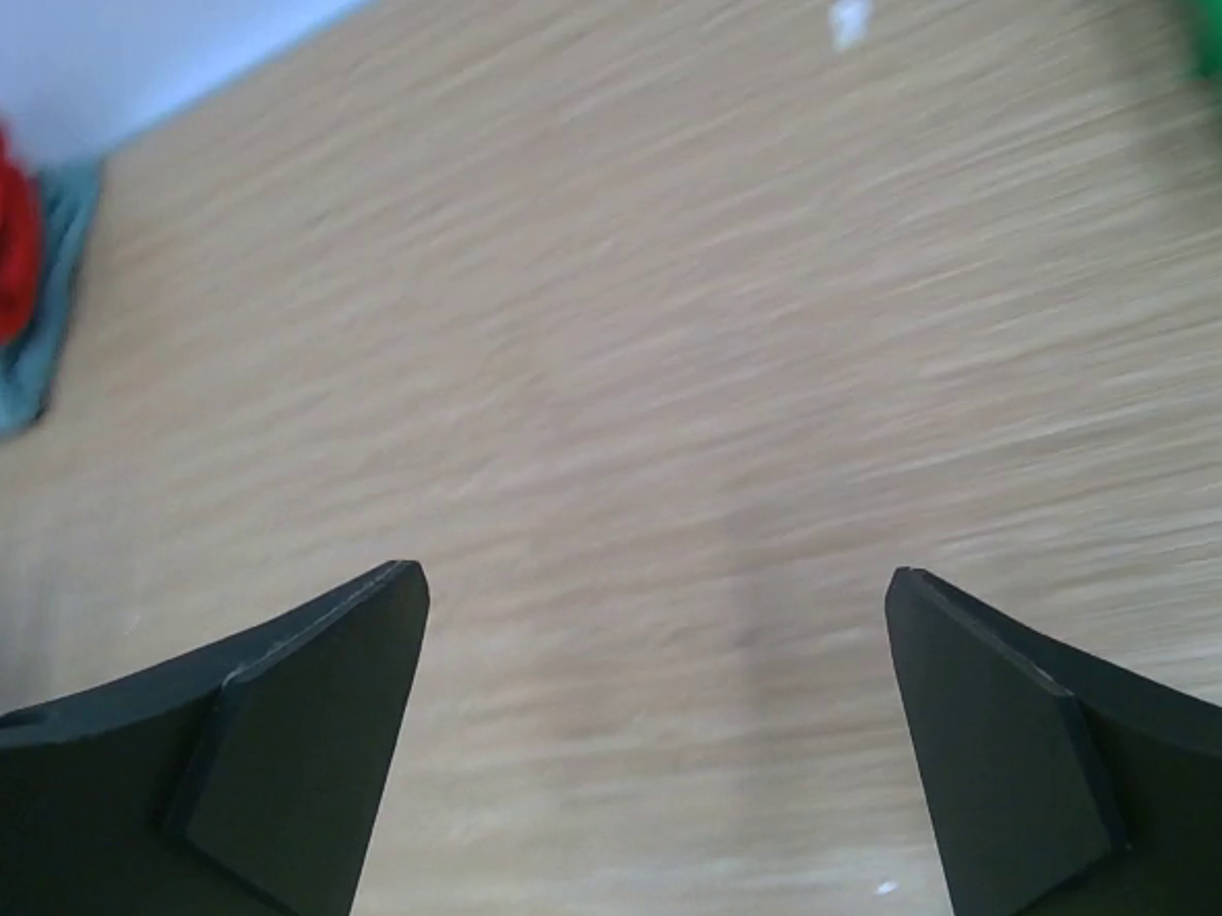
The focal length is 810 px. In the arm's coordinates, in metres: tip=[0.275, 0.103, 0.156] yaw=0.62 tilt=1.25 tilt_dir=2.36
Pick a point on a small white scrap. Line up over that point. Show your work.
Small white scrap: pixel (852, 29)
Where the gripper would land: (853, 676)
Gap right in the picture ≈ 0.022 m
Gap up in the picture ≈ 0.275 m
Picture right, in the arm's axes = (cos(yaw), sin(yaw)) = (cos(0.62), sin(0.62)) = (0.814, 0.581)
Picture up, in the arm's axes = (-sin(yaw), cos(yaw)) = (-0.581, 0.814)
Move = gap right * picture right + gap up * picture up = 0.022 * (0.814, 0.581) + 0.275 * (-0.581, 0.814) = (-0.142, 0.237) m
Goal = tip + move = (0.275, 0.103) + (-0.142, 0.237) = (0.133, 0.340) m
Distance to move = sqrt((-0.142)^2 + 0.237^2) = 0.276 m
Lined up to begin with (within 0.02 m)? 0.276 >= 0.02, so no
